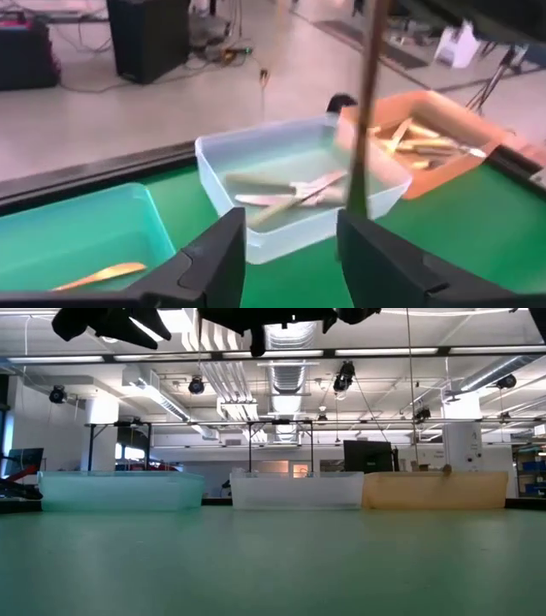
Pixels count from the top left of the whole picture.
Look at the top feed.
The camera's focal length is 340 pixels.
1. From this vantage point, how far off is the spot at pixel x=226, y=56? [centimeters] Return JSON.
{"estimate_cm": 314.0}
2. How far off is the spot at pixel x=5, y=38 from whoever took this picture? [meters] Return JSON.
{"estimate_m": 1.998}
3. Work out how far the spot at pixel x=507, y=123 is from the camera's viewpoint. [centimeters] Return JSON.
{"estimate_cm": 281.3}
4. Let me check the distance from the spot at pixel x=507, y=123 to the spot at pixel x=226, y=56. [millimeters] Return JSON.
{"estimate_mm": 2481}
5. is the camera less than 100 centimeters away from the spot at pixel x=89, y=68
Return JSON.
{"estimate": false}
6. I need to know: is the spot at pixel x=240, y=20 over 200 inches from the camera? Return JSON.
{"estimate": false}
